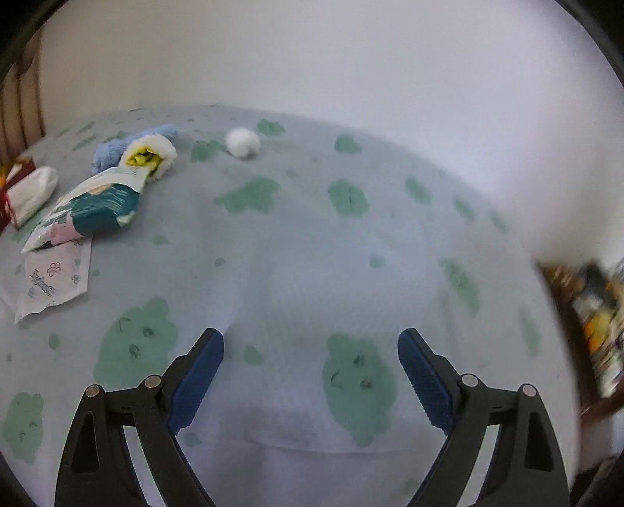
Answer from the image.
Input: So is the spot at [259, 160] further from the camera than 0.1 m, would you say? Answer yes or no.
Output: Yes.
Input: Need to know if the white pompom located at [243, 142] is further from the camera than the spot at [109, 267]. Answer yes or no.
Output: Yes.
Input: Would you say the spot at [180, 156] is behind the spot at [465, 162], depth-wise, from the camera's view? Answer yes or no.
Output: No.
Input: Is the spot at [157, 281] out past 0.3 m from the camera? Answer yes or no.
Output: No.
Input: Is the separation between the spot at [316, 373] and the camera under 0.05 m? Answer yes or no.
Output: No.
Input: From the camera, how far is the spot at [108, 238] in m?
Output: About 0.14 m.
Input: I'd like to know the distance between the white pompom located at [243, 142] and the spot at [316, 373]. (Unit: m)
Output: About 0.25 m.
